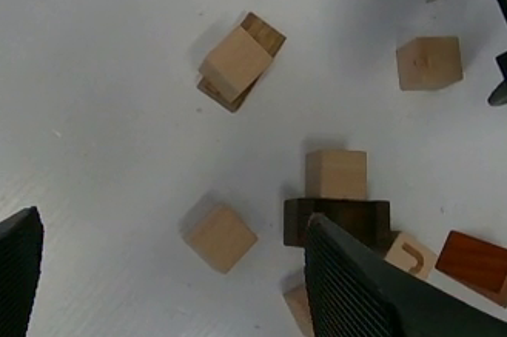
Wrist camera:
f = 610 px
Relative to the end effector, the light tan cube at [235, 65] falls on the right.
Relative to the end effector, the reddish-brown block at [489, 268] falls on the right.
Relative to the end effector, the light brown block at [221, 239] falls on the right.
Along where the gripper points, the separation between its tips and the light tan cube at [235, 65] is 18.2 cm.
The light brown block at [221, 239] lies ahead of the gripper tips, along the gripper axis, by 10.4 cm.
